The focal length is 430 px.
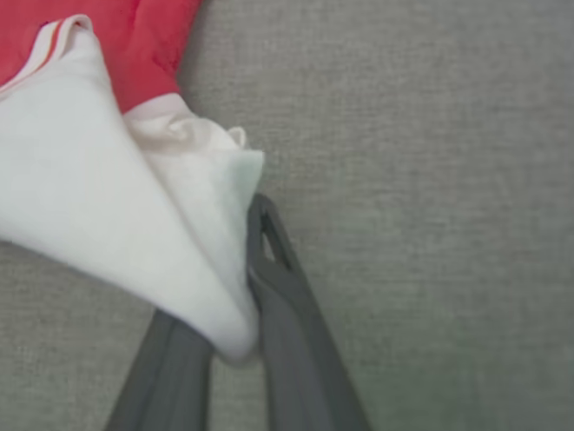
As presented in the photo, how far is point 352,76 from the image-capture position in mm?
152

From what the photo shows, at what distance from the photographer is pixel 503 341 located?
4.83 inches

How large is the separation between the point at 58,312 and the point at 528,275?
14.3 cm

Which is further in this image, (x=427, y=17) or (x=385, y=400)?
(x=427, y=17)

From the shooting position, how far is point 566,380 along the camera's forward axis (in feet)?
0.390

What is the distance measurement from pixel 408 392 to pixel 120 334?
8.5 cm

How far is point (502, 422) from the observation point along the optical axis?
0.117 metres

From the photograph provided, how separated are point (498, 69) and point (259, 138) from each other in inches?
3.34

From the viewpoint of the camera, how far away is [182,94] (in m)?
0.155

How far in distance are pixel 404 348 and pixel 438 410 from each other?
0.017 m

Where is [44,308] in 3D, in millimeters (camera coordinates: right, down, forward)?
(-81, 31, 134)

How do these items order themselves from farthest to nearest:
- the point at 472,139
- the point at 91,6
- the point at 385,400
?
the point at 91,6 → the point at 472,139 → the point at 385,400

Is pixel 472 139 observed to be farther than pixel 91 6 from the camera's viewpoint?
No

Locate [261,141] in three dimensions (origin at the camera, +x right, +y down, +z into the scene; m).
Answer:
(-0.009, -0.026, 0.145)

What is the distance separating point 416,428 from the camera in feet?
0.386

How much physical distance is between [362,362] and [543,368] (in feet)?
0.150

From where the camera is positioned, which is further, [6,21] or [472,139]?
[6,21]

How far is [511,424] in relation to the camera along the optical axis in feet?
0.382

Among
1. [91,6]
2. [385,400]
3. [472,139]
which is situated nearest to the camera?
[385,400]

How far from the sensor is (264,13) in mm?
166

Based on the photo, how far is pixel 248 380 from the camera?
124 mm

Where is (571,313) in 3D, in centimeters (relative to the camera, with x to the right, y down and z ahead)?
(7.6, 2.6, 12.4)

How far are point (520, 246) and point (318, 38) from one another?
0.098 m
